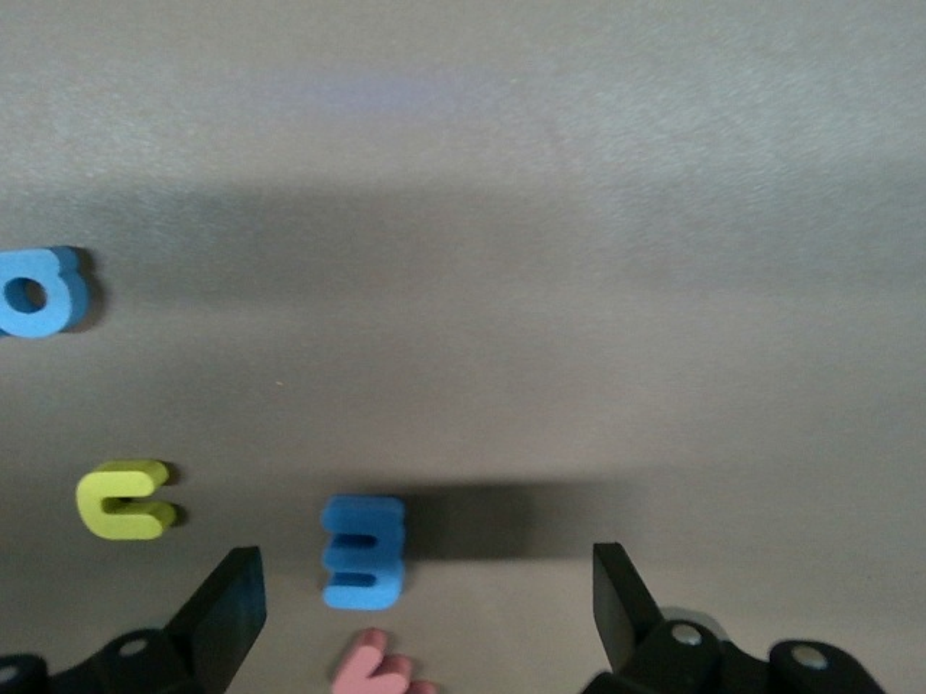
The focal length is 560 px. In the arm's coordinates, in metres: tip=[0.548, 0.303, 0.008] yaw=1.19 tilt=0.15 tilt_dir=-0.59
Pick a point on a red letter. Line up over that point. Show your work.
Red letter: at (375, 670)
Going straight down, the gripper lands at: (432, 529)
Offset right in the image ≈ -0.019 m
Offset up in the image ≈ -0.051 m
Image right, in the arm's axes = (cos(yaw), sin(yaw)) = (cos(1.19), sin(1.19)) = (0.372, 0.928)
Image up, in the arm's axes = (-sin(yaw), cos(yaw)) = (-0.928, 0.372)
Move = offset right × image right + offset up × image up = -0.019 × (0.372, 0.928) + (-0.051) × (-0.928, 0.372) = (0.040, -0.037) m
Goal = tip + move = (0.548, 0.303) + (0.040, -0.037) = (0.588, 0.266) m
Length of the move = √(0.040² + (-0.037)²) = 0.054 m
Already lined up (within 0.02 m)? 0.054 ≥ 0.02, so no
